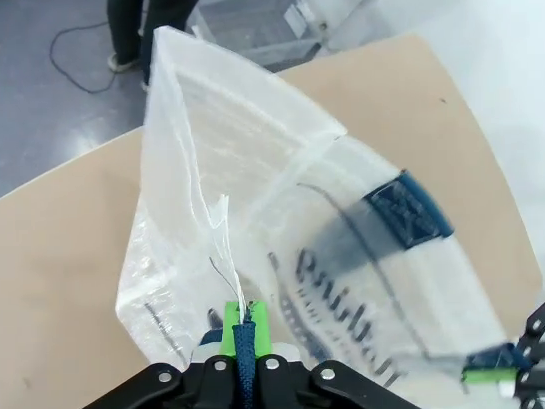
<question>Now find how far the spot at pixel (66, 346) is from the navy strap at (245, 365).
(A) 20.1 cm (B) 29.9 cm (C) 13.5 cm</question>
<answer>(B) 29.9 cm</answer>
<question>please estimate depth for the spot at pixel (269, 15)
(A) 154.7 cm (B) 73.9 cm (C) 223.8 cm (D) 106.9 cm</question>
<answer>(A) 154.7 cm</answer>
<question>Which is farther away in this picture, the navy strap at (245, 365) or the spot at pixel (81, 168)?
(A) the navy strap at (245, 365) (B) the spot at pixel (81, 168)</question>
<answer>(B) the spot at pixel (81, 168)</answer>
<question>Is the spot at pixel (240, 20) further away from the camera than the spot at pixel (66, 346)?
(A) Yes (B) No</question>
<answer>(A) Yes</answer>
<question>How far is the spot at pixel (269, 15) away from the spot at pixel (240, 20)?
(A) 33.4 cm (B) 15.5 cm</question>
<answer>(B) 15.5 cm</answer>
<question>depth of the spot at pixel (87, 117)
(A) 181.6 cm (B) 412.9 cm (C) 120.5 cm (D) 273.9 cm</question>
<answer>(C) 120.5 cm</answer>
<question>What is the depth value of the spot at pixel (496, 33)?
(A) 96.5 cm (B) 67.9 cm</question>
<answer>(A) 96.5 cm</answer>
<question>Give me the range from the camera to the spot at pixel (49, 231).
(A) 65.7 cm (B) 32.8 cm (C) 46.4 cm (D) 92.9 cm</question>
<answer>(B) 32.8 cm</answer>
